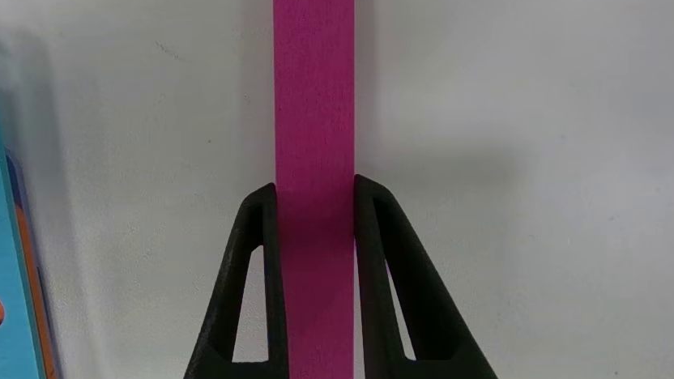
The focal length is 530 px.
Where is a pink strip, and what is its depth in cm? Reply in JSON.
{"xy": [314, 26], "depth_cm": 11.6}
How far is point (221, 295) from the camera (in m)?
0.101
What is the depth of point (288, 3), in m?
0.115
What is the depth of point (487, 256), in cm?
13.3
